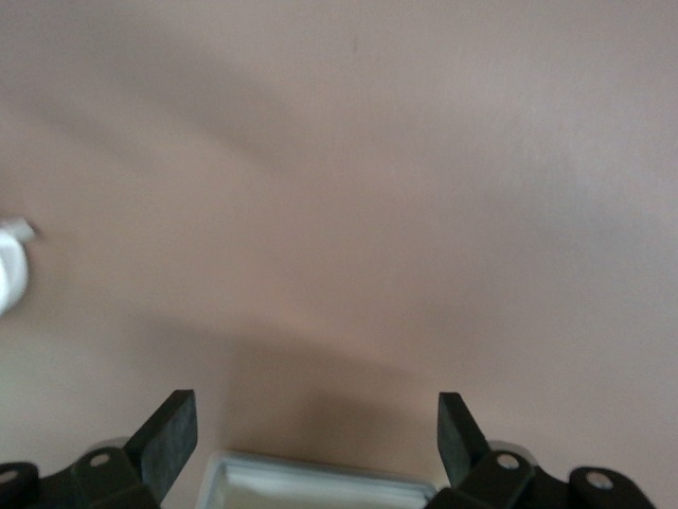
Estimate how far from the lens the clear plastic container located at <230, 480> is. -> 47.4 centimetres
